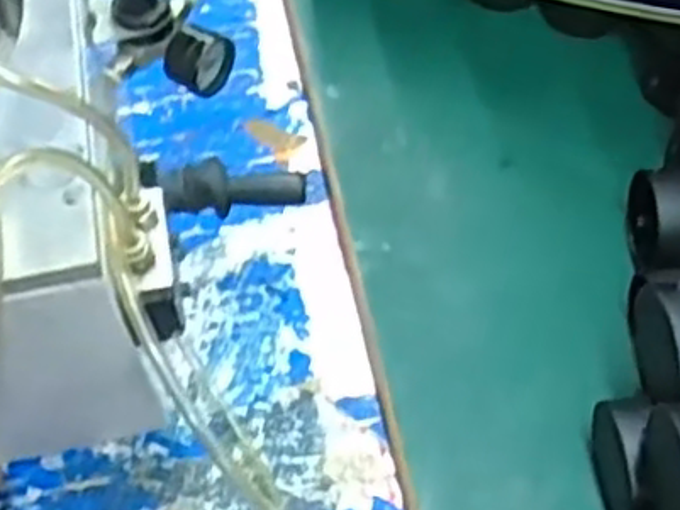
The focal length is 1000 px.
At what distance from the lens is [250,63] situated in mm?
648

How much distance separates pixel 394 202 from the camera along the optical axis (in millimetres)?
559

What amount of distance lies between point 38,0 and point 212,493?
244 mm

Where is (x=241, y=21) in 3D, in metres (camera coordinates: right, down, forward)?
(-0.064, -0.154, 0.663)

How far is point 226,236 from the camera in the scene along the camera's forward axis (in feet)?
1.903

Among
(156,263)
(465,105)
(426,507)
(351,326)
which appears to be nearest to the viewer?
(156,263)

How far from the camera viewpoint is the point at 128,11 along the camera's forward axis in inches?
19.02

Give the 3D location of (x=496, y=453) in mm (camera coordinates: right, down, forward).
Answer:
(75, 95, 479)

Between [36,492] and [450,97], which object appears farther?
[450,97]

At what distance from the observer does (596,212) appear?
21.23 inches

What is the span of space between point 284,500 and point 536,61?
0.311m

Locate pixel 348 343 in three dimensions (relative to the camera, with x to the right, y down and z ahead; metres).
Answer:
(0.005, 0.047, 0.538)

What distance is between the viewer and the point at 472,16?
2.110ft

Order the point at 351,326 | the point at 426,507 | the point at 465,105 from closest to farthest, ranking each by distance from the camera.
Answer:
the point at 426,507 < the point at 351,326 < the point at 465,105

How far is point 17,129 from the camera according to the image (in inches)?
16.46

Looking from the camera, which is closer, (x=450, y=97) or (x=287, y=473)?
(x=287, y=473)

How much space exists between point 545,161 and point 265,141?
0.170 m

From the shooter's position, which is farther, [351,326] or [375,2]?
[375,2]

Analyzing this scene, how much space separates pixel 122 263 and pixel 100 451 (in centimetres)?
14.8

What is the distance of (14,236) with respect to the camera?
0.394 meters

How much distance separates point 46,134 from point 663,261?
292 mm

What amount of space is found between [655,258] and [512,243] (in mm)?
80

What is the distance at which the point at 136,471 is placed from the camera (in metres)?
0.506
